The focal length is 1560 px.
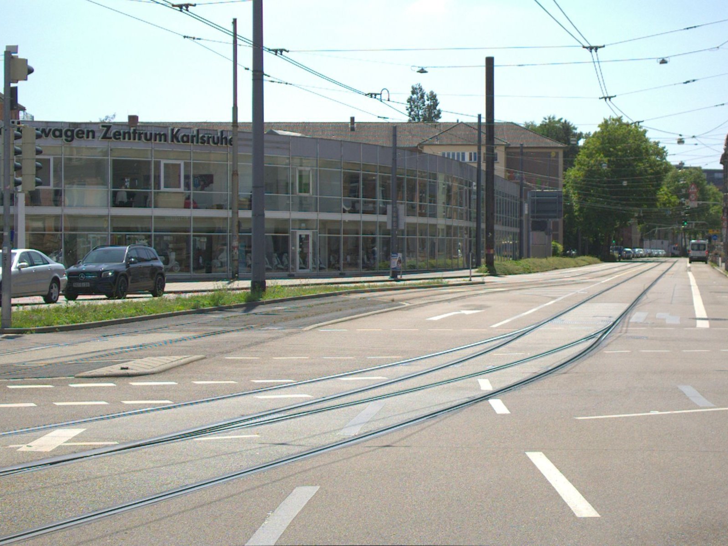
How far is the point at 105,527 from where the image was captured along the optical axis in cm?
842

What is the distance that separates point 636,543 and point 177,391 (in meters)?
9.31

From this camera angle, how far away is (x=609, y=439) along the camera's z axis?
481 inches

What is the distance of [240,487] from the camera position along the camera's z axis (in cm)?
990

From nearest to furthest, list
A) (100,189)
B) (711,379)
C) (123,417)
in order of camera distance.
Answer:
(123,417), (711,379), (100,189)

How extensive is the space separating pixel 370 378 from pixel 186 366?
99.4 inches

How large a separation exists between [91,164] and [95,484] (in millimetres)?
65998

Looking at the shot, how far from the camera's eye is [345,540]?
25.9 ft

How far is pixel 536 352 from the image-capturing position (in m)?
23.1

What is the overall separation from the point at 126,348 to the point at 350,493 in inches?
559

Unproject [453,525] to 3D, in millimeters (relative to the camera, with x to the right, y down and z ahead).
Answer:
(485, 1352, 8417)

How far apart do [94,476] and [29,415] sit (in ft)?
13.3

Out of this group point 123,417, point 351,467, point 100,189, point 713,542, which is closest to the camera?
point 713,542

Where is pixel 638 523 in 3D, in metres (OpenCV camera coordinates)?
(1.46, 1.33, 8.32)

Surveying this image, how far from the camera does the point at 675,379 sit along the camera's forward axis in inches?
729

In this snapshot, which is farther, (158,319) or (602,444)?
(158,319)

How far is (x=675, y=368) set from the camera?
65.9ft

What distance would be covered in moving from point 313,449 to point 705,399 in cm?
545

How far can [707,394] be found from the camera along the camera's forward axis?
53.2ft

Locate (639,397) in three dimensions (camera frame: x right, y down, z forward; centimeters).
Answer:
(281, 127, 1591)

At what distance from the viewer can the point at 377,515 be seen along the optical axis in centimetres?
867

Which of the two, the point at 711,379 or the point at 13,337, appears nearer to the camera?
the point at 711,379

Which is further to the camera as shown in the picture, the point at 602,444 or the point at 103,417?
the point at 103,417
